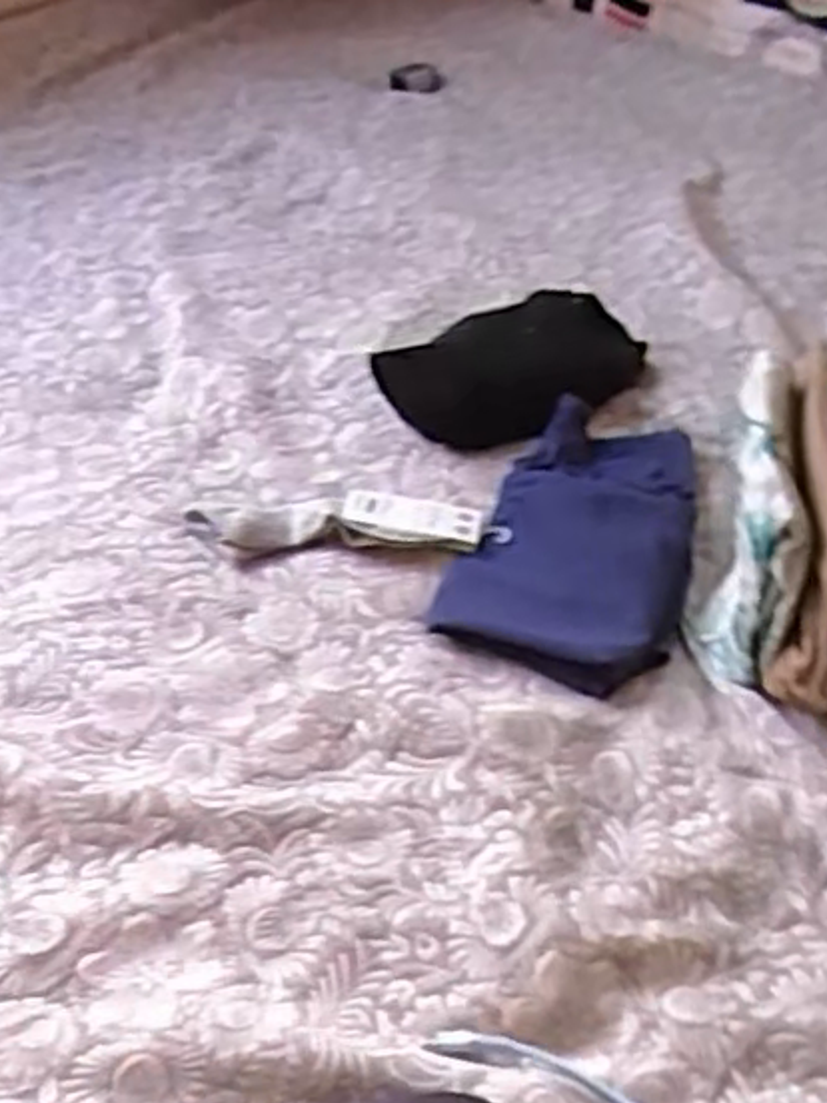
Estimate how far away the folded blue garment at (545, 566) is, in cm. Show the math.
Edges: (680, 429), (575, 690)
Physical span: about 21.3 cm
Span in pixels = sqrt((680 - 575)^2 + (690 - 429)^2) = 281 px
Focal length: about 1180 px
Distance = focal length * physical span / span in pixels = 1180 * 21.3 / 281 = 89.4 cm
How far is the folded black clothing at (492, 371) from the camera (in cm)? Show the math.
Edges: (399, 417), (625, 328)
Physical span: about 21.2 cm
Span in pixels = sqrt((625 - 399)^2 + (417 - 328)^2) = 243 px
Distance = focal length * physical span / span in pixels = 1180 * 21.2 / 243 = 102.9 cm
